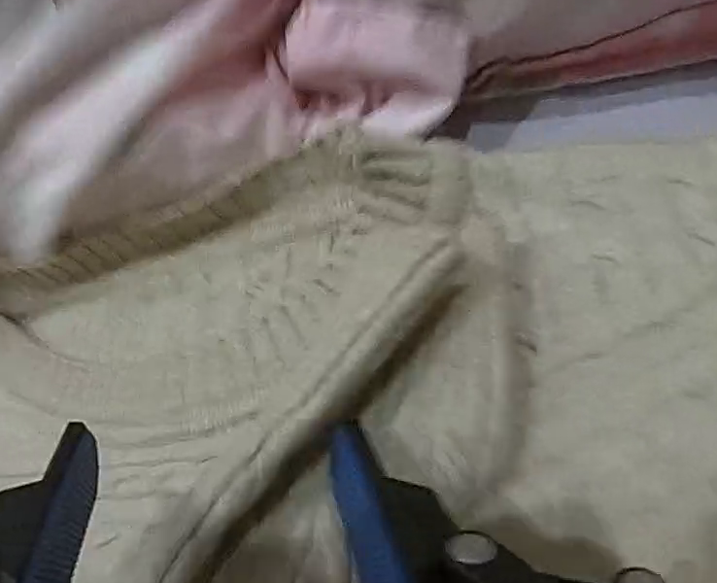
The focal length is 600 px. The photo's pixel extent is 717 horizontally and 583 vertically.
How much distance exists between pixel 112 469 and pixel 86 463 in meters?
0.096

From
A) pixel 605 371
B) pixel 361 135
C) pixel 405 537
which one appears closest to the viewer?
pixel 405 537

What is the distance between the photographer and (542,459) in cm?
13.7

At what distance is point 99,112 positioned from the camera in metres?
0.152

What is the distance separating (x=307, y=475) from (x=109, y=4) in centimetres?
13.4

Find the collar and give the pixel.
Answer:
[219, 231]

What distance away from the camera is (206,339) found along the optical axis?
179 millimetres

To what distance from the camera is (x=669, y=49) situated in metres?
0.152

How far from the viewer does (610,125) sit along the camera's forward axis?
18.0 cm

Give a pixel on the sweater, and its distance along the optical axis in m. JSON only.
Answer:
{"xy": [704, 358], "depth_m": 0.135}

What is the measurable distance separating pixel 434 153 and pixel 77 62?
10.6cm

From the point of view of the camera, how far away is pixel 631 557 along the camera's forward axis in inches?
4.60

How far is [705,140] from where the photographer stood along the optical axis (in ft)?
0.537

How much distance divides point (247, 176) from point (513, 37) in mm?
91

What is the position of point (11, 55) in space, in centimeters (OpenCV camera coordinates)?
(-9.5, -6.9, 13.9)

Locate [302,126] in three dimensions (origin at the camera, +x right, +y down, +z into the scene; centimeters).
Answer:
(-1.6, -5.1, 18.1)

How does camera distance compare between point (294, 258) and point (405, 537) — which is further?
point (294, 258)

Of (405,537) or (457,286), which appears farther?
(457,286)

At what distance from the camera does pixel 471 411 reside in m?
0.132
